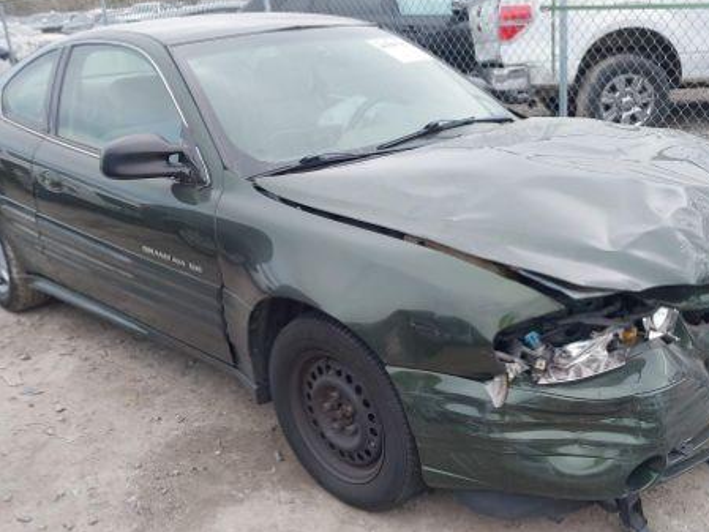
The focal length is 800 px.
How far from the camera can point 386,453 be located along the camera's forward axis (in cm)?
258

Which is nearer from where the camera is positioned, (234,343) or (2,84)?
(234,343)

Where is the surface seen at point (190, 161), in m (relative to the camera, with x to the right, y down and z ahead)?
(-0.62, -0.40, 3.10)

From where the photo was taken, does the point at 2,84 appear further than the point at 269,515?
Yes

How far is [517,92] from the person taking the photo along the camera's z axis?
6.94 meters

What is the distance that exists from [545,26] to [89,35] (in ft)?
13.4

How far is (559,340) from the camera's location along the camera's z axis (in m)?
2.27

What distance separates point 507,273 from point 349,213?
0.60 metres

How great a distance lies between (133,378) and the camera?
13.2 feet

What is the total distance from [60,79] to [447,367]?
2.80 meters

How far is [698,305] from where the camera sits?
7.60 ft

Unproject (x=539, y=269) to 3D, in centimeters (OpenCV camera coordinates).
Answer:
(52, 1, 221)

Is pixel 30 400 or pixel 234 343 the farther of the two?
pixel 30 400

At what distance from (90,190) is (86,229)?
0.22 m

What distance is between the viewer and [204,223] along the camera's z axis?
9.97ft

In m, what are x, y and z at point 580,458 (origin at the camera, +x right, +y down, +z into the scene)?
(0.64, 0.55, 2.22)

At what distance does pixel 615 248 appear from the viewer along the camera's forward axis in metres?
2.26

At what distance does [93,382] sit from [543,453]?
255cm

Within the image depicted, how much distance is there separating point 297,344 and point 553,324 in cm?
92

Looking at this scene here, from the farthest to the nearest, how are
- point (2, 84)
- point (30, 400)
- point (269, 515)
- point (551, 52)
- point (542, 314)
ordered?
point (551, 52), point (2, 84), point (30, 400), point (269, 515), point (542, 314)

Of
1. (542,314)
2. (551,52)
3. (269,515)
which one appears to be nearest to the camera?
(542,314)

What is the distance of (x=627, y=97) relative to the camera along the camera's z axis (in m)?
6.94

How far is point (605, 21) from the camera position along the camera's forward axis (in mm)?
6811
